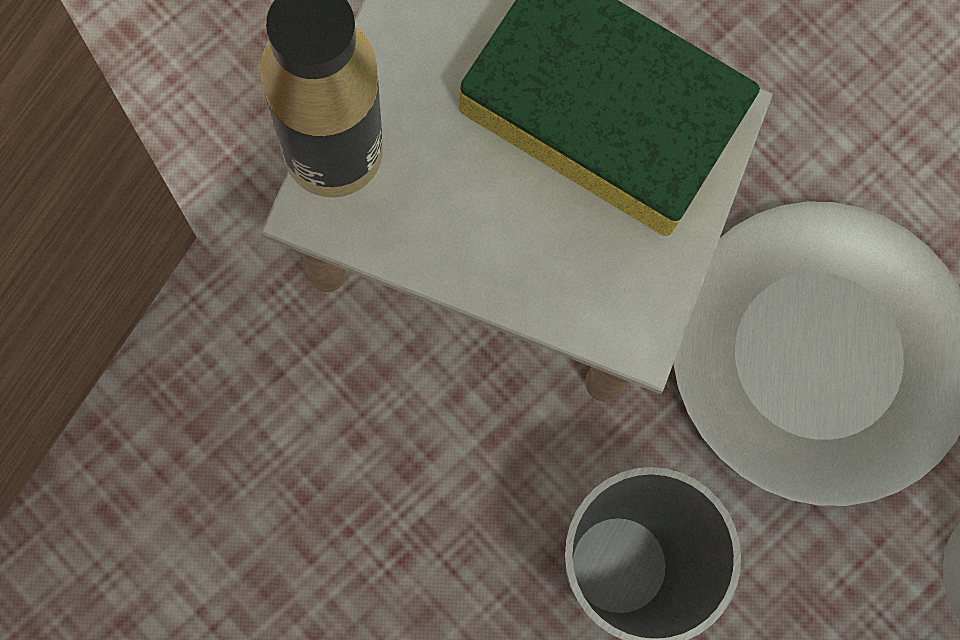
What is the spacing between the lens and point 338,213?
24.38 inches

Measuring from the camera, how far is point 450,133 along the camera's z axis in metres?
0.629

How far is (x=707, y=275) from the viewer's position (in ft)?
2.324

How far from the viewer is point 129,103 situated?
2.392ft

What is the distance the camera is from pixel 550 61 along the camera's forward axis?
60.5 centimetres

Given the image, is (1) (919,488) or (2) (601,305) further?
(1) (919,488)

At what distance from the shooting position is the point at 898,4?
0.758m

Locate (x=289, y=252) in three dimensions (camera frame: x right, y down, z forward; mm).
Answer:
(-94, -33, 717)

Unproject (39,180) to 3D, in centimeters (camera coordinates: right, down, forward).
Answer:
(-15.2, -4.8, 50.2)

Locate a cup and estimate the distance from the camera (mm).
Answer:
[652,555], 690 mm

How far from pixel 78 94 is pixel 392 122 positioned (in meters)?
0.169

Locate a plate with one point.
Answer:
(824, 354)

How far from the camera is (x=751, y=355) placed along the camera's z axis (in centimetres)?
71.2

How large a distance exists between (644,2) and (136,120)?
26.6 cm

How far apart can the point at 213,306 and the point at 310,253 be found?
4.39 inches

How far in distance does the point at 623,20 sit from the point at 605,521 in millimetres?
237

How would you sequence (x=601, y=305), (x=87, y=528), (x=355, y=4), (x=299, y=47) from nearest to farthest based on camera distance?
(x=299, y=47), (x=601, y=305), (x=87, y=528), (x=355, y=4)

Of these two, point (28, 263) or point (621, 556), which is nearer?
point (28, 263)

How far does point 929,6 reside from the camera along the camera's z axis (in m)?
0.758
